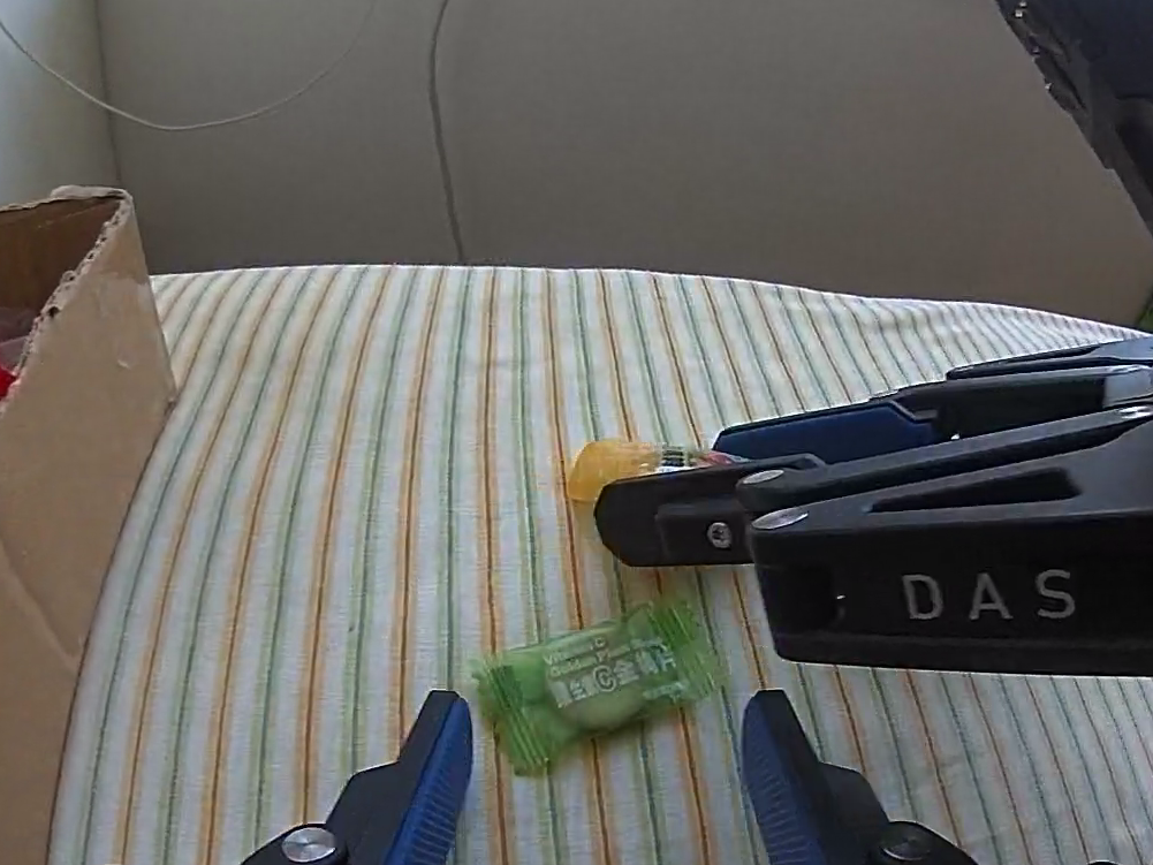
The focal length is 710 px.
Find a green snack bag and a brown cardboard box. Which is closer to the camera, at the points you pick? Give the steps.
Green snack bag: pixel (585, 683), depth ≈ 13.9 cm
Brown cardboard box: pixel (35, 532), depth ≈ 10.0 cm
Depths: 10.0 < 13.9
Closer to the camera: brown cardboard box
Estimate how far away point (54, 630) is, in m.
0.108
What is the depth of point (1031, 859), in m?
0.127
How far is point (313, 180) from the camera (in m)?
0.501
